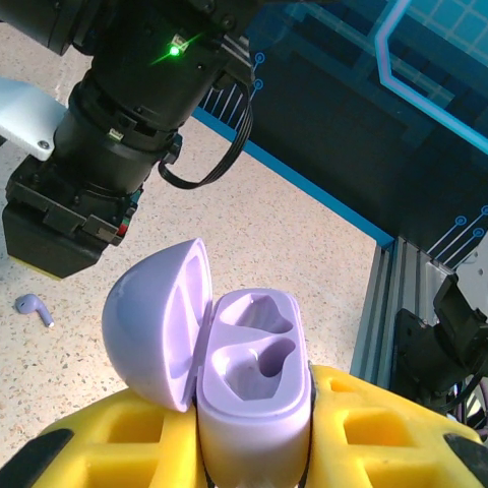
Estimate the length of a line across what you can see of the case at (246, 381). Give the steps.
Physical size ≈ 4.6 cm
Opposite edges: (139, 262), (307, 449)
Size in the image = sqrt((307 - 139)^2 + (449 - 262)^2) = 251 px
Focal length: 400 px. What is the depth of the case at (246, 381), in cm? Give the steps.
Depth = focal length * physical size / size in the image = 400 * 4.6 / 251 = 7.3 cm
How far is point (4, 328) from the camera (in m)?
0.299
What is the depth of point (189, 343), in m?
0.076
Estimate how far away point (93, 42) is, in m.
0.188
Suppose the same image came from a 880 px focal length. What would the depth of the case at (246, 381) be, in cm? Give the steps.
Depth = focal length * physical size / size in the image = 880 * 4.6 / 251 = 16.1 cm
